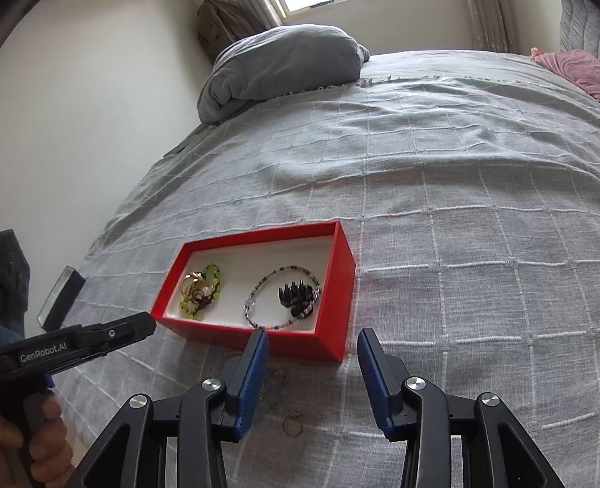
Could you estimate how far the grey checked bedspread at pixel 458,235 is from the camera?
A: 355 mm B: 211 mm
B
Relative to the point at 419,180, how far back does the point at 145,228 sit?
A: 937 mm B: 229 mm C: 113 mm D: 463 mm
B
Tell me which of the red box at pixel 337,293 and the point at 148,93 sits nearer to the lens.
A: the red box at pixel 337,293 B: the point at 148,93
A
At what distance from the camera does the point at 355,467 appear?
A: 54 mm B: 120 mm C: 263 mm
B
Please tell me whether the point at 122,294 or the point at 481,272 is farther from the camera.
A: the point at 122,294 B: the point at 481,272
A
Distance from camera to the point at 162,271: does it exceed 300 mm?
A: No B: Yes
B
Distance between the red box at pixel 337,293 and the grey checked bedspread at pixel 458,235 please
A: 34 mm B: 136 mm C: 17 mm D: 68 mm
B
Not the pixel distance, the real one: how far is the point at 481,272 from the point at 162,271?
A: 827 mm B: 408 mm C: 201 mm D: 1677 mm
B
